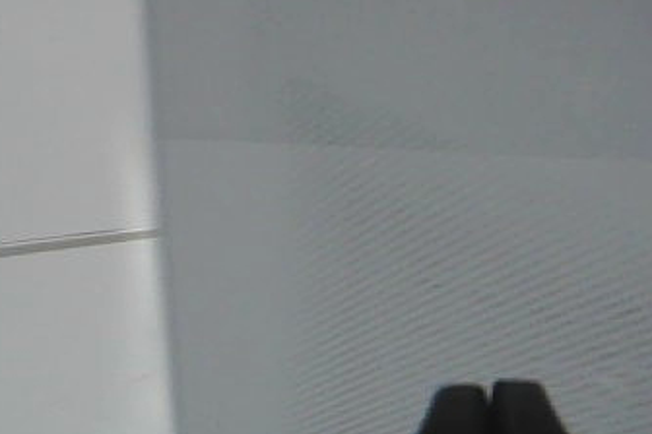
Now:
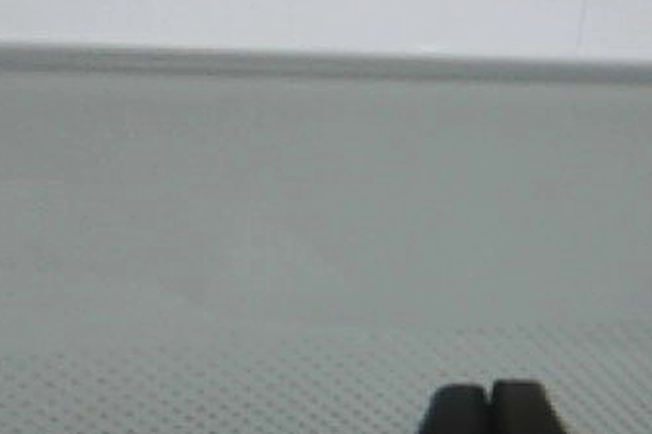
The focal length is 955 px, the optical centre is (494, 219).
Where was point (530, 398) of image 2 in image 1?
on the gripper
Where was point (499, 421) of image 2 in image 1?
on the gripper
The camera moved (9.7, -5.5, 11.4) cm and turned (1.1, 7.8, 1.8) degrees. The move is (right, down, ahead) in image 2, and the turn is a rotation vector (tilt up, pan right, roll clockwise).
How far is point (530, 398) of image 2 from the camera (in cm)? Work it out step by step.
Match in image 1: it moves with the camera, so can't triangulate
Estimated depth ≈ 11.2 cm
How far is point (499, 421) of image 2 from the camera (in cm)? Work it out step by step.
Match in image 1: it moves with the camera, so can't triangulate
Estimated depth ≈ 10.5 cm
